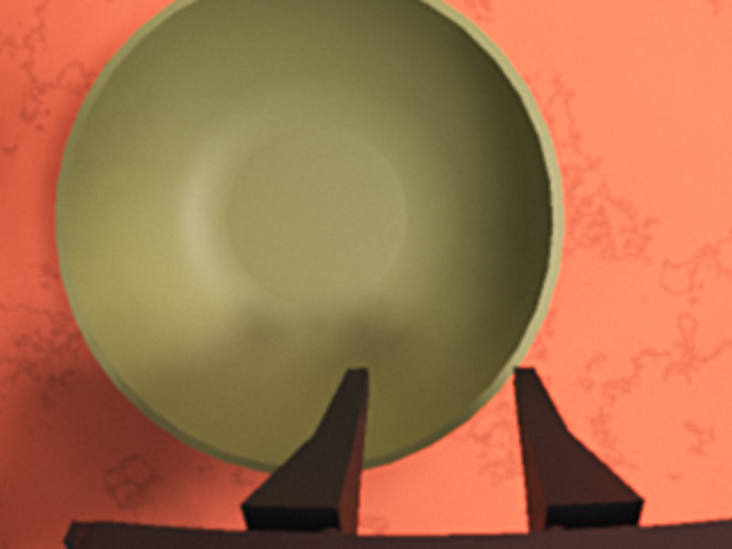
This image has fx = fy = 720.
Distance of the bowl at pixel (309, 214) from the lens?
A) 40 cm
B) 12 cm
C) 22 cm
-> C
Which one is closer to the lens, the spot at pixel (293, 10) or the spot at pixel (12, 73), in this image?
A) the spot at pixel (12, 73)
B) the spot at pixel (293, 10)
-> B
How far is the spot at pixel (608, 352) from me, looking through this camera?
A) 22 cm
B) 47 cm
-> A
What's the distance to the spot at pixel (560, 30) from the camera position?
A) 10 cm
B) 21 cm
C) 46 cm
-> B
